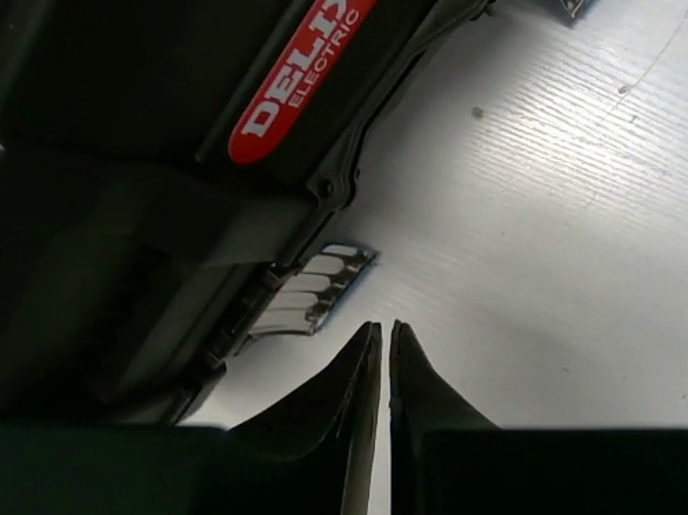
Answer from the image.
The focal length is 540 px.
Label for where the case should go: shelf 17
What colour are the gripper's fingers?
The gripper's fingers are black.
Along the line the hand is pointing, how far ahead of the fingertips does the red label at x=319, y=47 lie?
The red label at x=319, y=47 is 6.8 cm ahead.
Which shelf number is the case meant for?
Shelf 17
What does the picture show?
A dark gripper points at a pale surface beside a large black object with a branded label, with a slotted metallic piece partly tucked beneath it.
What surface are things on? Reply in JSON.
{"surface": "flat, light grey or white, with small marks"}
